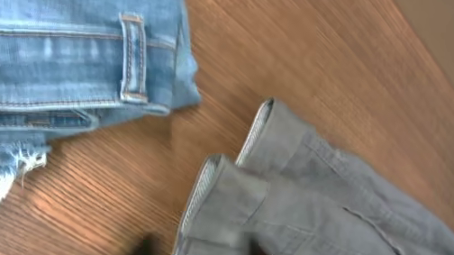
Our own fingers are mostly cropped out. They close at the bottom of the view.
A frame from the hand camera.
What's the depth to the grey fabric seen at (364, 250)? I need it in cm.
The depth is 29.7 cm.
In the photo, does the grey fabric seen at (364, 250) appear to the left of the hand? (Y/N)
N
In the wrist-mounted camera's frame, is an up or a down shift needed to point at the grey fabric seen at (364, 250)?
Down.
